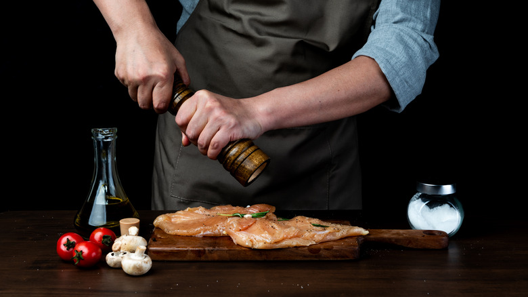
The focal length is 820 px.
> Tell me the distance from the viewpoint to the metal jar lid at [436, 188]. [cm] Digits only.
122.2
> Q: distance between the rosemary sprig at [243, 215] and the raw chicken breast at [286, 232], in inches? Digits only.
4.4
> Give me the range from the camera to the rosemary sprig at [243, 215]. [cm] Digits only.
126.0
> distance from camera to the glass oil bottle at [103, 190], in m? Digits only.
1.220
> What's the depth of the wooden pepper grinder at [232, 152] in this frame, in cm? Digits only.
122.2
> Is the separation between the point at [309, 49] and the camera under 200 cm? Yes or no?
yes
